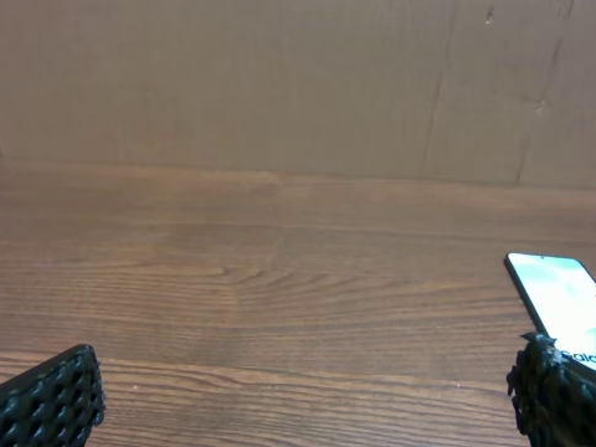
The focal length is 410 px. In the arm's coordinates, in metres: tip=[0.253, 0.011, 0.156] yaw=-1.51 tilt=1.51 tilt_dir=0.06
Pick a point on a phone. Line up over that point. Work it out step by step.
Phone: at (575, 314)
Where the gripper would land: below the picture
Error right in the picture ~ 0.254 m
Error up in the picture ~ 0.200 m
Picture right, in the arm's axes = (cos(yaw), sin(yaw)) = (cos(-1.51), sin(-1.51)) = (0.061, -0.998)
Picture up, in the arm's axes = (-sin(yaw), cos(yaw)) = (0.998, 0.061)
Move = error right * picture right + error up * picture up = 0.254 * (0.061, -0.998) + 0.200 * (0.998, 0.061) = (0.215, -0.241) m
New position = tip + move = (0.253, 0.011) + (0.215, -0.241) = (0.468, -0.230) m
Length of the move = sqrt(0.215**2 + (-0.241)**2) = 0.323 m
Lined up before moving (within 0.02 m)? 0.323 >= 0.02, so no
